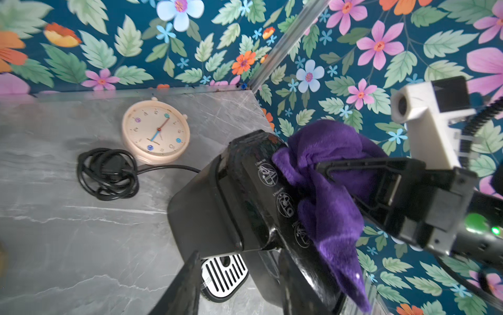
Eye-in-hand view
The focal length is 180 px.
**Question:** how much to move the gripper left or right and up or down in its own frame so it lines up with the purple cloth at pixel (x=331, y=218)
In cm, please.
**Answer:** Right 7.6 centimeters / down 2.4 centimeters

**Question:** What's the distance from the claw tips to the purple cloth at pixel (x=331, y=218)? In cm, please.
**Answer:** 9.5 centimeters

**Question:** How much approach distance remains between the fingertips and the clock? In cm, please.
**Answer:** 27.7 centimeters

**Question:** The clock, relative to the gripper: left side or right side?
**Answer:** Left

